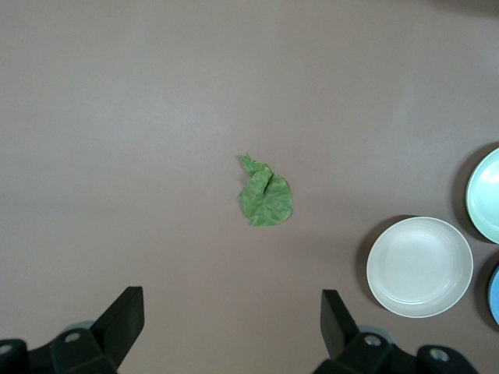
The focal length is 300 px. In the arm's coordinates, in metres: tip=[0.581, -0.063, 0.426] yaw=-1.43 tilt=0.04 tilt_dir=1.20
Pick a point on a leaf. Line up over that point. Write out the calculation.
Leaf: pixel (266, 198)
Spot straight below the gripper: (255, 207)
Error right in the picture ≈ 0.022 m
Error up in the picture ≈ 0.018 m
Picture right, in the arm's axes = (cos(yaw), sin(yaw)) = (cos(-1.43), sin(-1.43)) = (0.140, -0.990)
Picture up, in the arm's axes = (-sin(yaw), cos(yaw)) = (0.990, 0.140)
Move = error right × picture right + error up × picture up = 0.022 × (0.140, -0.990) + 0.018 × (0.990, 0.140) = (0.021, -0.019) m
Target = tip + move = (0.581, -0.063) + (0.021, -0.019) = (0.602, -0.082) m
Length of the move = √(0.021² + (-0.019)²) = 0.028 m
Lined up already (within 0.02 m)? 0.028 ≥ 0.02, so no
